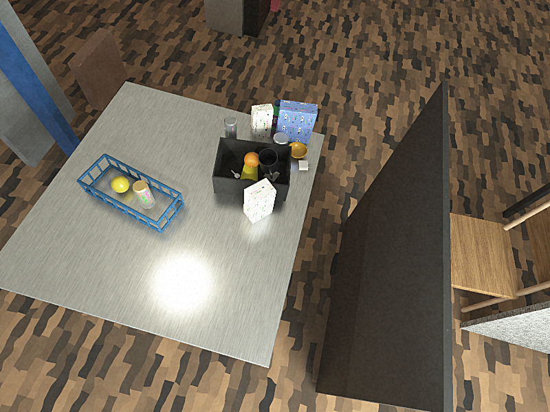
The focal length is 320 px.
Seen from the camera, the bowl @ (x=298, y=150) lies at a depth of 1.48 metres.
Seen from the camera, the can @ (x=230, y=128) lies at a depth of 1.35 metres.
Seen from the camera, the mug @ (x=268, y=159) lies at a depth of 1.32 metres.
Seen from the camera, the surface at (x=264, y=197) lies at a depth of 1.14 metres.
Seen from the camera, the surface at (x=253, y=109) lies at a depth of 1.34 metres.
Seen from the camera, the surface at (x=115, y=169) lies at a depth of 1.32 metres.
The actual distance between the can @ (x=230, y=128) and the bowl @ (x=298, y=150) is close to 0.33 metres.
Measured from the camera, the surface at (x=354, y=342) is 1.33 metres away.
